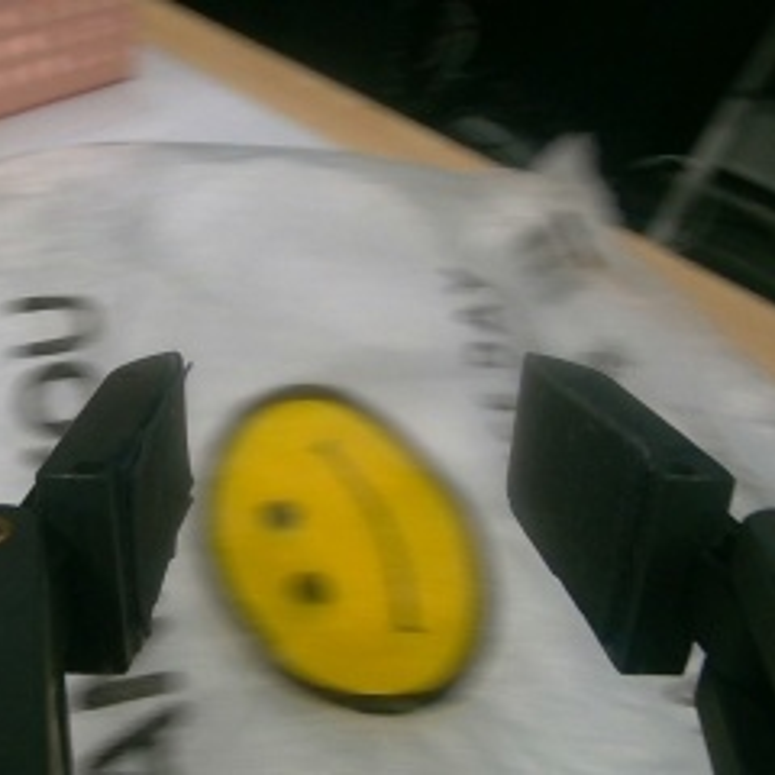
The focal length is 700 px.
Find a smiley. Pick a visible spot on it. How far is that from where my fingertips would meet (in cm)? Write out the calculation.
Where the fingertips would meet: pixel (351, 428), depth ≈ 11.2 cm
Smiley: pixel (347, 540), depth ≈ 23.4 cm
Forward = object depth - fingertip depth = 23.4 - 11.2 = 12.2 cm
Right of the fingertips ≈ 0.8 cm
Down from the fingertips ≈ 4.5 cm
Straight-line distance = √(forward² + right² + down²) = √(12.2² + 0.8² + 4.5²) = 13.0 cm
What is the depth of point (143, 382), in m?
0.092
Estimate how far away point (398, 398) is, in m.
0.264
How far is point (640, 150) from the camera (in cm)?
157.1
